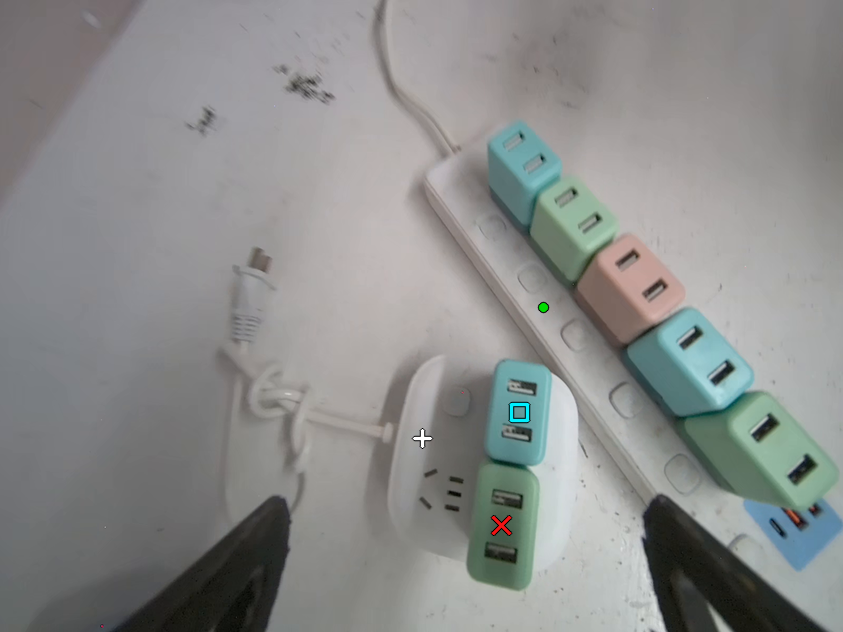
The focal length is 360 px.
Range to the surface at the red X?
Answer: It's about 14.1cm away.
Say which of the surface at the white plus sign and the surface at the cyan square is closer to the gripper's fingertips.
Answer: The closer one is the surface at the cyan square.
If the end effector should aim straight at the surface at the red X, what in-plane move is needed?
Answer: Slide 1.5cm to the right and 4.7cm down.
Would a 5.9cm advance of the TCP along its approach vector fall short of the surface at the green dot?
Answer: yes
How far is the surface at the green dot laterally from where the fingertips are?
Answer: Around 4.9cm to the right.
